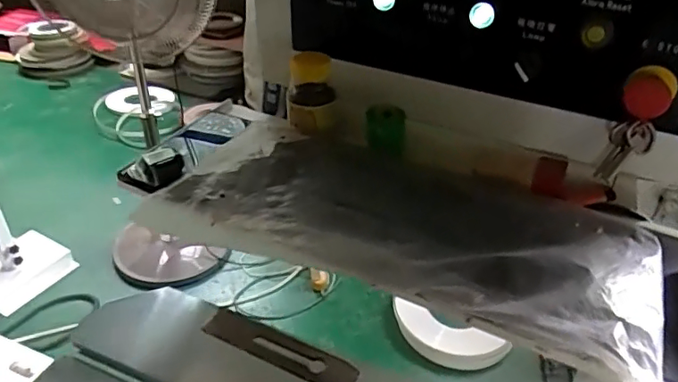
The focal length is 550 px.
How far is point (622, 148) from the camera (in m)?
0.535
